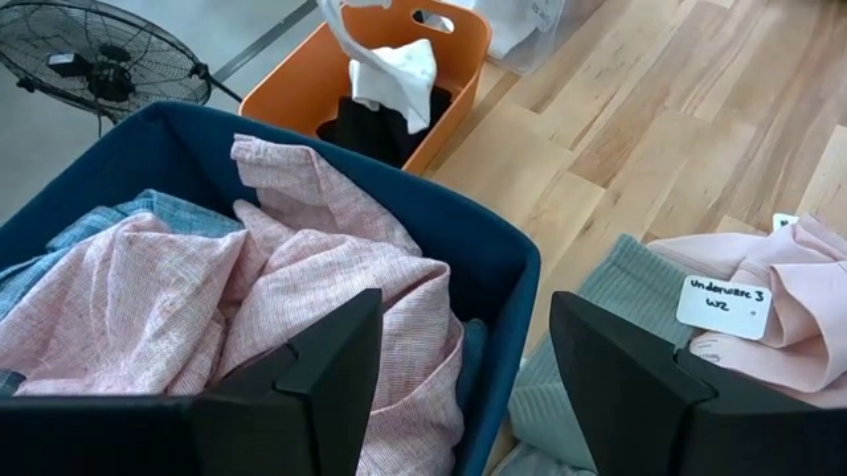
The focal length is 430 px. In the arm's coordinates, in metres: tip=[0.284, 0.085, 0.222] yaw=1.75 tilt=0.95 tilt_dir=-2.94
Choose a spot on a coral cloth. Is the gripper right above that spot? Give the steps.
Coral cloth: at (782, 311)
Where the gripper would land: (457, 406)
Error right in the picture ~ 0.210 m
Error up in the picture ~ 0.069 m
Picture right, in the arm's axes = (cos(yaw), sin(yaw)) = (cos(1.75), sin(1.75)) = (-0.178, 0.984)
Picture up, in the arm's axes = (-sin(yaw), cos(yaw)) = (-0.984, -0.178)
Move = error right * picture right + error up * picture up = 0.210 * (-0.178, 0.984) + 0.069 * (-0.984, -0.178) = (-0.105, 0.194) m
Goal = tip + move = (0.284, 0.085) + (-0.105, 0.194) = (0.179, 0.279) m
Length of the move = sqrt((-0.105)**2 + 0.194**2) = 0.221 m
Lined up (within 0.02 m)? 0.221 >= 0.02, so no
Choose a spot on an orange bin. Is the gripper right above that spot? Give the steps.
Orange bin: at (305, 91)
Where the gripper would land: (457, 406)
Error right in the picture ~ -0.127 m
Error up in the picture ~ 0.288 m
Picture right, in the arm's axes = (cos(yaw), sin(yaw)) = (cos(1.75), sin(1.75)) = (-0.178, 0.984)
Picture up, in the arm's axes = (-sin(yaw), cos(yaw)) = (-0.984, -0.178)
Move = error right * picture right + error up * picture up = -0.127 * (-0.178, 0.984) + 0.288 * (-0.984, -0.178) = (-0.261, -0.176) m
Goal = tip + move = (0.284, 0.085) + (-0.261, -0.176) = (0.023, -0.091) m
Length of the move = sqrt((-0.261)**2 + (-0.176)**2) = 0.315 m
Lined up (within 0.02 m)? 0.315 >= 0.02, so no
